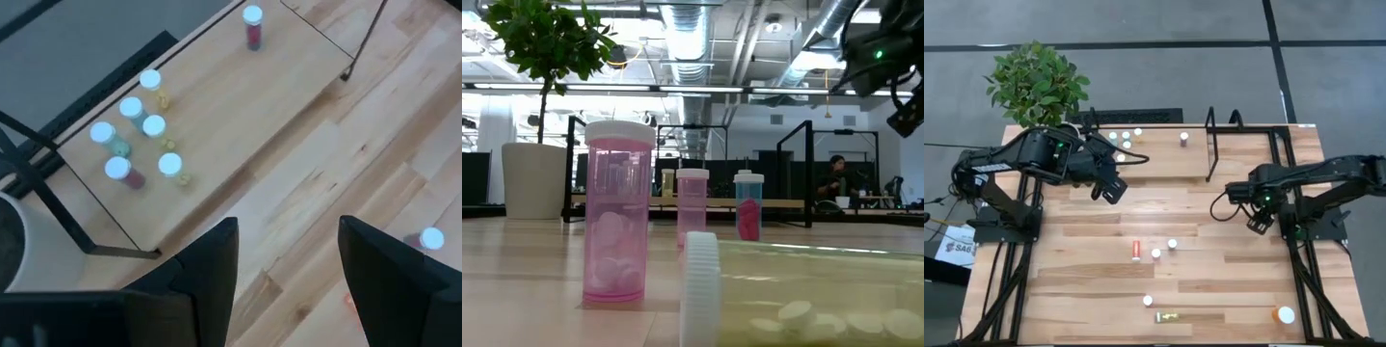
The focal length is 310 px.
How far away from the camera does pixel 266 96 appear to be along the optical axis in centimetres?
44.8

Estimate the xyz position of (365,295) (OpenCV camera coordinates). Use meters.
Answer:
(0.037, 0.033, 0.081)

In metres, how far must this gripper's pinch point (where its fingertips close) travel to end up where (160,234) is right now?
0.319

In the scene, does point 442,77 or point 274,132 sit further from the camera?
point 442,77

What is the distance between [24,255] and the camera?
31.0 cm

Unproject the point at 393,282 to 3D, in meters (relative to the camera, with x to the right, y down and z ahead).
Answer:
(0.037, 0.025, 0.067)

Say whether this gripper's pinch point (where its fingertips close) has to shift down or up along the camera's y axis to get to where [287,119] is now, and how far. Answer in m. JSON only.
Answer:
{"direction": "up", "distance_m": 0.095}

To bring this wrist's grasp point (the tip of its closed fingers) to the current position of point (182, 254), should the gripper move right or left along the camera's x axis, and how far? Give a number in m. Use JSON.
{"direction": "left", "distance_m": 0.032}

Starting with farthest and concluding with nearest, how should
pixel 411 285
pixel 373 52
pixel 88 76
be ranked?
pixel 88 76
pixel 373 52
pixel 411 285

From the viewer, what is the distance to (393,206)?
42.9 centimetres

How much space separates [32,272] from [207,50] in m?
0.361

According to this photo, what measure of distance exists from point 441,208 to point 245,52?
0.368 meters

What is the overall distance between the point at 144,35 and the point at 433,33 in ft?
4.497

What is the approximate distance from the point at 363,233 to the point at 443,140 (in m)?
0.470

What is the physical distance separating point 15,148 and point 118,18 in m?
1.530

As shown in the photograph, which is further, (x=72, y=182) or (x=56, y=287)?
(x=72, y=182)

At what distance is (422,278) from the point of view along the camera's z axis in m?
0.059

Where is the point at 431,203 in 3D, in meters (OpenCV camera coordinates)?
(0.291, 0.044, 0.424)

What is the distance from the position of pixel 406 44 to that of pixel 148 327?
0.605m

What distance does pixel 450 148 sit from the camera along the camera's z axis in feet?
1.457

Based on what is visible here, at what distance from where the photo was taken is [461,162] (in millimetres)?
436

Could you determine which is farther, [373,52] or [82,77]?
[82,77]

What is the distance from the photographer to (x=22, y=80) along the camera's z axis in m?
1.542

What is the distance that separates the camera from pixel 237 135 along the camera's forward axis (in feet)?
1.426

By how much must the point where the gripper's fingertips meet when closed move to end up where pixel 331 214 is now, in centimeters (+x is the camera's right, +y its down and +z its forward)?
(12.4, 3.8, 32.6)

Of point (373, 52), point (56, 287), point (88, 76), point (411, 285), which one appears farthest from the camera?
point (88, 76)

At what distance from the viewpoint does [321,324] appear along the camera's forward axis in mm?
394
